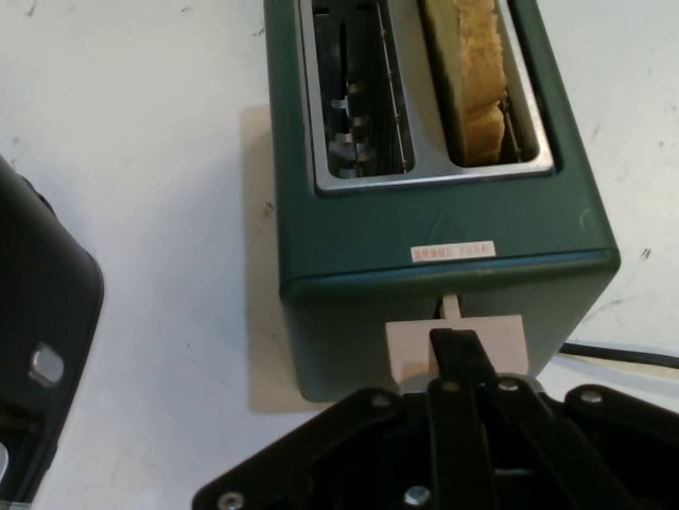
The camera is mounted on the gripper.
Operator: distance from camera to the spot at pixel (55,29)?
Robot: The spot at pixel (55,29) is at a depth of 53.2 cm.
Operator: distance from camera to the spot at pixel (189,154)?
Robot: The spot at pixel (189,154) is at a depth of 47.0 cm.
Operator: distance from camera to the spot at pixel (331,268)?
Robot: The spot at pixel (331,268) is at a depth of 23.9 cm.
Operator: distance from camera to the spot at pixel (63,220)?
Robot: The spot at pixel (63,220) is at a depth of 44.7 cm.
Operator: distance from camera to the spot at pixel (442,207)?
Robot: The spot at pixel (442,207) is at a depth of 24.7 cm.
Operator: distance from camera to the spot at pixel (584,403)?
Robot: The spot at pixel (584,403) is at a depth of 13.3 cm.
